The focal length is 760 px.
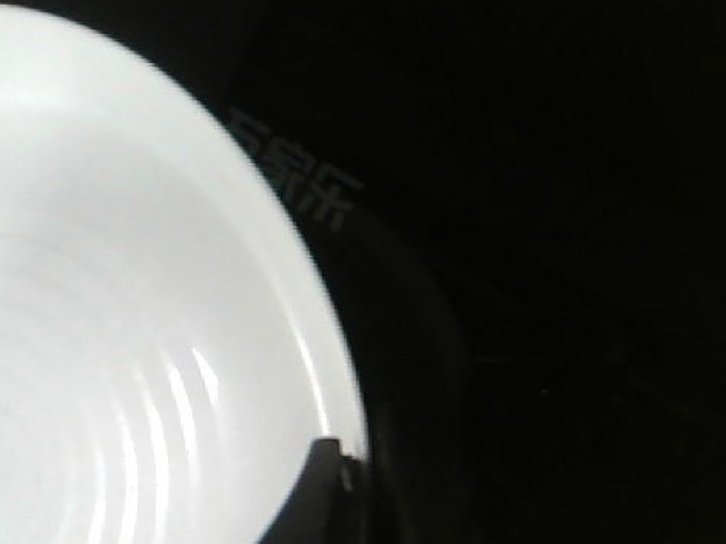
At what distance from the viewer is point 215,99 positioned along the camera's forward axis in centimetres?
20.9

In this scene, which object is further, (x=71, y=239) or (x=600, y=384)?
(x=600, y=384)

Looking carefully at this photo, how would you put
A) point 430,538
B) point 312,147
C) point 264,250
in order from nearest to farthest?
point 430,538
point 264,250
point 312,147

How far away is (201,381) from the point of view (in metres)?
0.135

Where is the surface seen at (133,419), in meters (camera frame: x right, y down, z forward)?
(-0.042, 0.027, 0.137)

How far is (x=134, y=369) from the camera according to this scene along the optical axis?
0.137 meters

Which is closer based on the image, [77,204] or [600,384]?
[77,204]

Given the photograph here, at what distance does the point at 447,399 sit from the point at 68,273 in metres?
0.093

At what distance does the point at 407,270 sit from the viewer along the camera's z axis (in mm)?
191

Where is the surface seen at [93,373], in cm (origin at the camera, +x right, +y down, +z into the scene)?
(-4.9, 1.9, 13.8)

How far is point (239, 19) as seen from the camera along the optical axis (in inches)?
8.26

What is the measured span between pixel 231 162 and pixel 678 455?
0.398ft

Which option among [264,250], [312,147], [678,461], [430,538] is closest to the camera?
[430,538]

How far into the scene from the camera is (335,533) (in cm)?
8.4

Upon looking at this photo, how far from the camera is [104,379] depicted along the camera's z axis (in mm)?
138

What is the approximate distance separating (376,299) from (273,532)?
0.362 ft

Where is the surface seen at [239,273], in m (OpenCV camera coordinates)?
(-0.021, 0.000, 0.131)

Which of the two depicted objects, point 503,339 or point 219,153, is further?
point 503,339

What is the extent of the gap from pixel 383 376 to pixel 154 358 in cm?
6.8

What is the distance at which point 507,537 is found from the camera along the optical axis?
18.0cm

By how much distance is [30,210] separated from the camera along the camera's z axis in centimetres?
14.1

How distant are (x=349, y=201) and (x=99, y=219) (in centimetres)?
7.3

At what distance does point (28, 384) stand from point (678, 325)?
14.0cm
